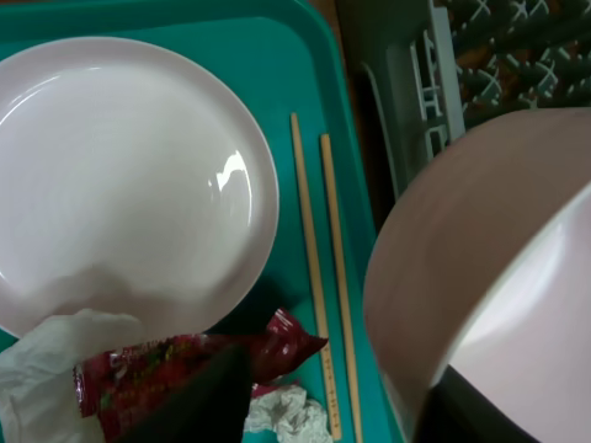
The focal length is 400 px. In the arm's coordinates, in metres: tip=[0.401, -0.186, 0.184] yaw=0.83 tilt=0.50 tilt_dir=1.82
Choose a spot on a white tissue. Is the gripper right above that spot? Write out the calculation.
White tissue: pixel (28, 385)
Spot straight below the gripper: (252, 262)
Gap right in the picture ≈ -0.120 m
Gap up in the picture ≈ -0.063 m
Picture right, in the arm's axes = (cos(yaw), sin(yaw)) = (cos(0.83), sin(0.83)) = (0.675, 0.738)
Picture up, in the arm's axes = (-sin(yaw), cos(yaw)) = (-0.738, 0.675)
Move = gap right × picture right + gap up × picture up = -0.120 × (0.675, 0.738) + (-0.063) × (-0.738, 0.675) = (-0.035, -0.131) m
Target = tip + move = (0.401, -0.186) + (-0.035, -0.131) = (0.366, -0.317) m
Distance to move = √((-0.035)² + (-0.131)²) = 0.136 m
Lined up (within 0.02 m)? 0.136 ≥ 0.02, so no
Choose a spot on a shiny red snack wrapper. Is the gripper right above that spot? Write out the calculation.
Shiny red snack wrapper: pixel (127, 379)
Spot straight below the gripper: (252, 262)
Gap right in the picture ≈ -0.069 m
Gap up in the picture ≈ -0.058 m
Picture right, in the arm's axes = (cos(yaw), sin(yaw)) = (cos(0.83), sin(0.83)) = (0.675, 0.738)
Picture up, in the arm's axes = (-sin(yaw), cos(yaw)) = (-0.738, 0.675)
Move = gap right × picture right + gap up × picture up = -0.069 × (0.675, 0.738) + (-0.058) × (-0.738, 0.675) = (-0.004, -0.090) m
Target = tip + move = (0.401, -0.186) + (-0.004, -0.090) = (0.397, -0.276) m
Distance to move = √((-0.004)² + (-0.090)²) = 0.090 m
Lined up (within 0.02 m)? 0.090 ≥ 0.02, so no
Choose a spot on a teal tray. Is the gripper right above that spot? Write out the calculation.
Teal tray: pixel (259, 41)
Spot straight below the gripper: (252, 262)
Gap right in the picture ≈ 0.005 m
Gap up in the picture ≈ 0.146 m
Picture right, in the arm's axes = (cos(yaw), sin(yaw)) = (cos(0.83), sin(0.83)) = (0.675, 0.738)
Picture up, in the arm's axes = (-sin(yaw), cos(yaw)) = (-0.738, 0.675)
Move = gap right × picture right + gap up × picture up = 0.005 × (0.675, 0.738) + 0.146 × (-0.738, 0.675) = (-0.104, 0.102) m
Target = tip + move = (0.401, -0.186) + (-0.104, 0.102) = (0.297, -0.084) m
Distance to move = √((-0.104)² + 0.102²) = 0.146 m
Lined up (within 0.02 m)? 0.146 ≥ 0.02, so no
